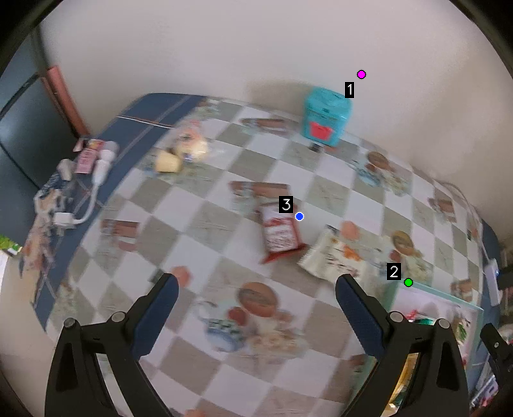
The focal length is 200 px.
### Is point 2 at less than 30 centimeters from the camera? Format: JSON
{"estimate": true}

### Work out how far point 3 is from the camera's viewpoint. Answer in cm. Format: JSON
{"estimate_cm": 27.4}

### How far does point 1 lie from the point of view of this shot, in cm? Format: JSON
{"estimate_cm": 24.4}

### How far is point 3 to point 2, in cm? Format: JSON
{"estimate_cm": 18.6}

